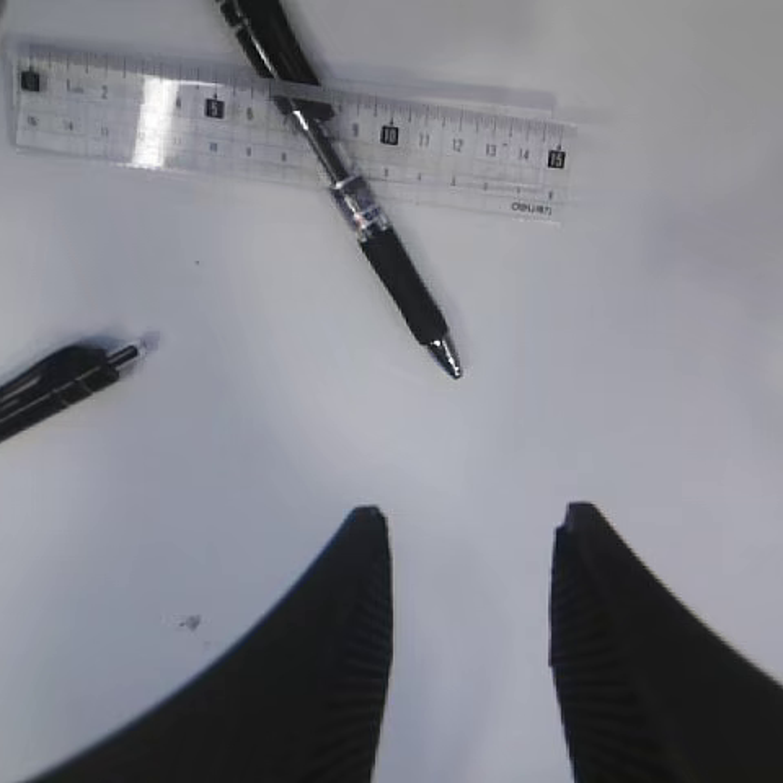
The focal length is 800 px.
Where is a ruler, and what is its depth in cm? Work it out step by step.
Position in the image: (123, 110)
Edge pixels: (11, 94), (570, 167)
Apparent size = sqrt((570 - 11)^2 + (167 - 94)^2) = 564 px
Physical size ≈ 16.0 cm
Depth = focal length * physical size / apparent size = 800 * 16.0 / 564 = 22.7 cm
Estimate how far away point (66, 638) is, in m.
0.267
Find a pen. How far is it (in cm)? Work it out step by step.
Position in the image: (69, 376)
Edge pixels: (29, 371), (51, 415)
Apparent size = sqrt((51 - 29)^2 + (415 - 371)^2) = 49 px
Physical size ≈ 1.4 cm
Depth = focal length * physical size / apparent size = 800 * 1.4 / 49 = 22.9 cm
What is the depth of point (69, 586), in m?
0.263
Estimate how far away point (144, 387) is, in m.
0.252
